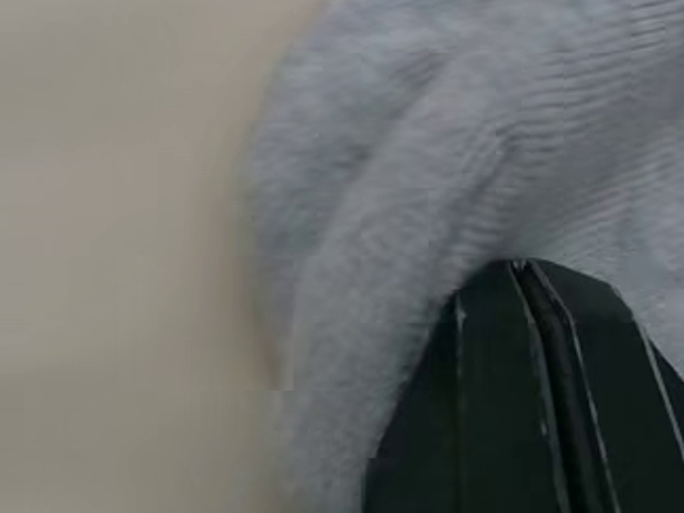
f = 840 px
Q1. Tell me the distance from the camera to point [636, 243].
a) 13.0 cm
b) 9.0 cm
A1. b

Q2. From this vantage point, how far off is point [279, 201]?
a) 6.7 cm
b) 9.7 cm
A2. b

Q3. Find the distance between the knit seen at [682, 159] and the camera.
a) 5.4 cm
b) 3.2 cm
c) 15.4 cm
d) 9.1 cm
A3. d

Q4. Could you tell me how far apart the knit seen at [682, 159] and point [585, 290] really are in centimeters?
A4. 2.8 cm

Q5. Estimate how far from the lens point [585, 290] is.
a) 16.2 cm
b) 7.4 cm
A5. b

Q6. From the camera, how far is point [275, 144]?
a) 9.9 cm
b) 4.8 cm
A6. a

Q7. Quick one: depth of point [530, 414]?
a) 9.4 cm
b) 6.4 cm
A7. b

Q8. Estimate depth: point [547, 440].
a) 2.9 cm
b) 1.3 cm
c) 6.2 cm
A8. c

